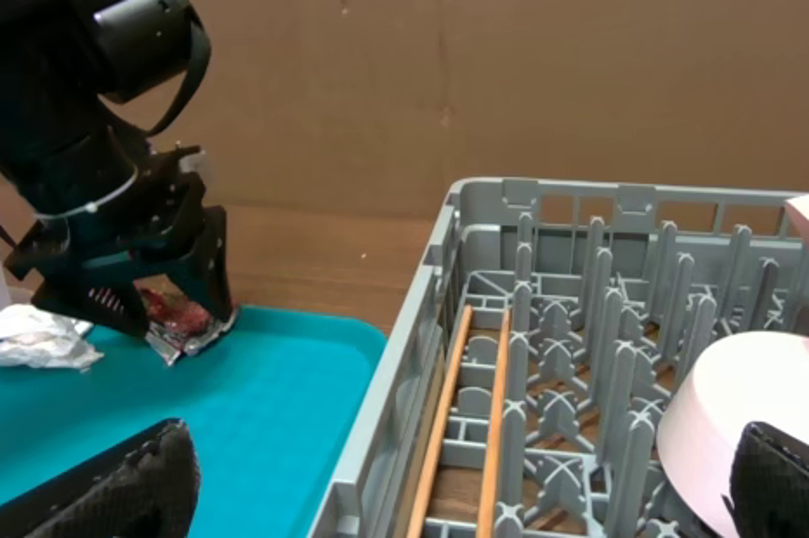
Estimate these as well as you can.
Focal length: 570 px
- Tell me the along-axis distance from the gripper's tips to the pink bowl seen at 782,379. Give it in centimeters.
- 13.3 cm
- What is the projected distance from the fingertips to the grey dish rack seen at 634,271 along the approach direction, in centimeters?
- 36.1 cm
- In this wrist-cam shot, is the pink bowl seen at 782,379 on the left or the right side of the fingers?
- Right
- Give me the side offset to the grey dish rack seen at 634,271, measured from the fingertips. Give it in centimeters.
- Right by 14.6 cm
